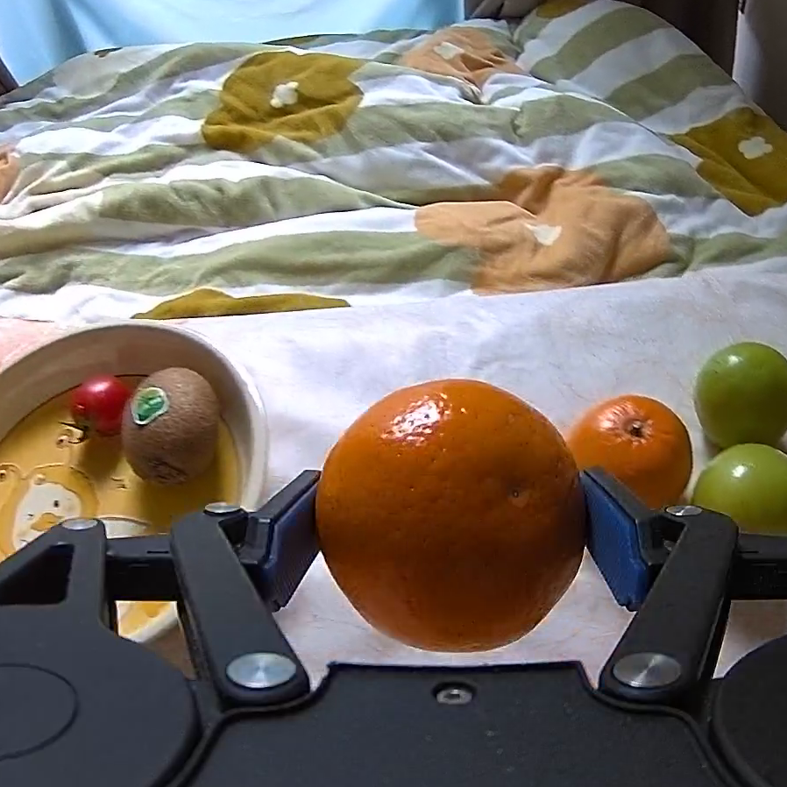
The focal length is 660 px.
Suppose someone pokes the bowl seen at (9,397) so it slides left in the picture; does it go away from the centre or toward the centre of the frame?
Away from the centre
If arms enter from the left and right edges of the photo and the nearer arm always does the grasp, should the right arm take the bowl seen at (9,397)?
No
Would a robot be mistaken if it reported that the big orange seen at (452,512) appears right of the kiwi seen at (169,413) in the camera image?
No
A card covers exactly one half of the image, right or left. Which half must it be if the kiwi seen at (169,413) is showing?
Right
